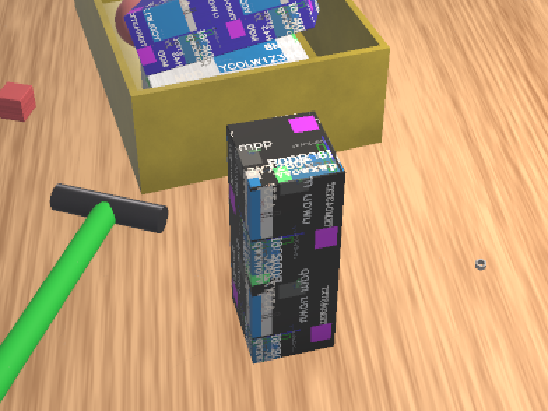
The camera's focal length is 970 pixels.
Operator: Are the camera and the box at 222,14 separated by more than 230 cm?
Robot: No
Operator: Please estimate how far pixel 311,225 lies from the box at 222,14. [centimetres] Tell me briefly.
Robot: The distance of pixel 311,225 from the box at 222,14 is about 32 cm.
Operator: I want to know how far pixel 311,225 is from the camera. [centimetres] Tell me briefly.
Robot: The estimated depth of pixel 311,225 from the camera is 72 cm.
